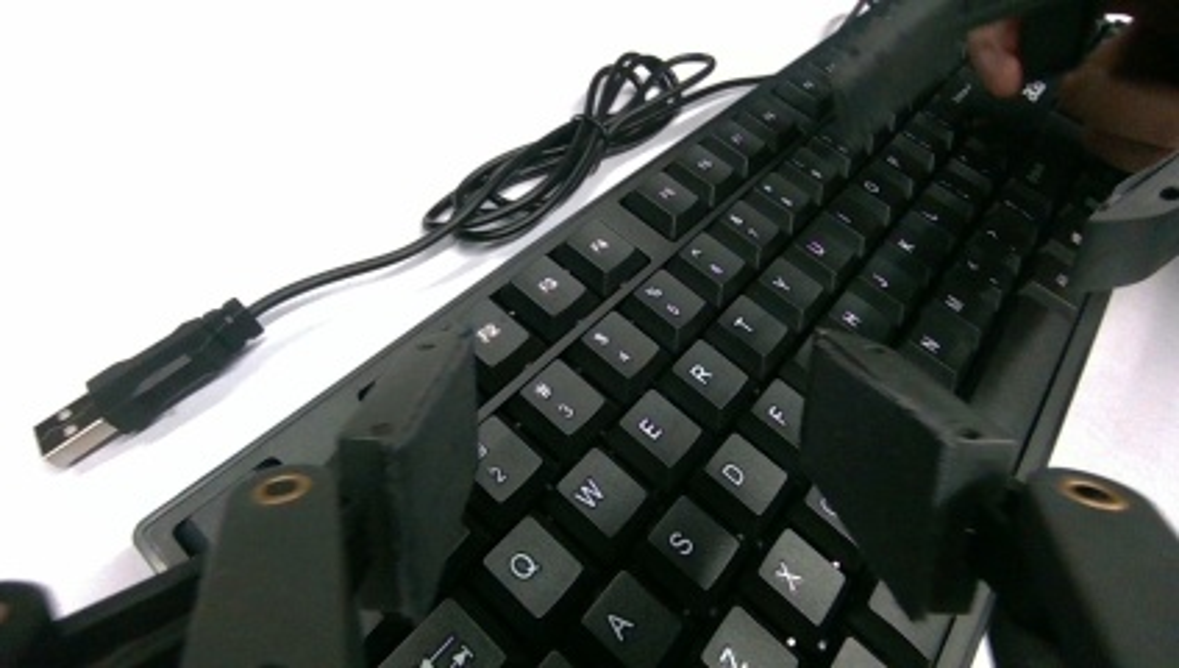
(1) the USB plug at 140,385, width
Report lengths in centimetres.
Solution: Close to 1.2 centimetres.
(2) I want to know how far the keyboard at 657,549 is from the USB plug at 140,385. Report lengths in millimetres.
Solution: Roughly 113 millimetres in a straight line.
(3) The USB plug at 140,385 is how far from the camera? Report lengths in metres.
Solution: Depth: 0.127 metres.
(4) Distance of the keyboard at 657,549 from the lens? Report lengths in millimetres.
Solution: 112 millimetres from the camera.
